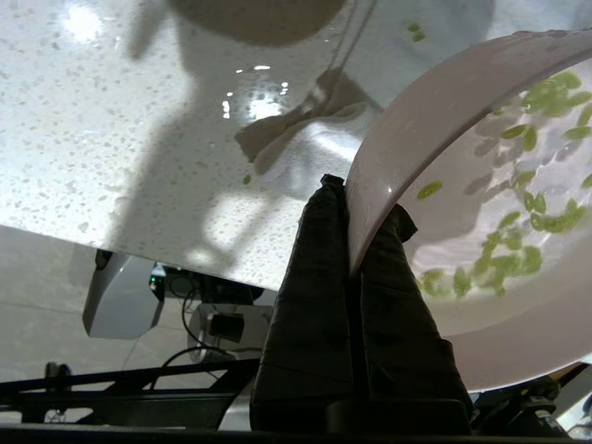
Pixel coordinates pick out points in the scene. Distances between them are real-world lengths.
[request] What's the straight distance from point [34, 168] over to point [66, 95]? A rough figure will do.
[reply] 2 inches.
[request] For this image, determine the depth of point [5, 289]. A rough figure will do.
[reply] 49 inches.
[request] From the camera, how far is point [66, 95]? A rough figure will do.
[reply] 9 inches.
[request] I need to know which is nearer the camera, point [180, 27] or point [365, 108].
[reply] Point [180, 27].
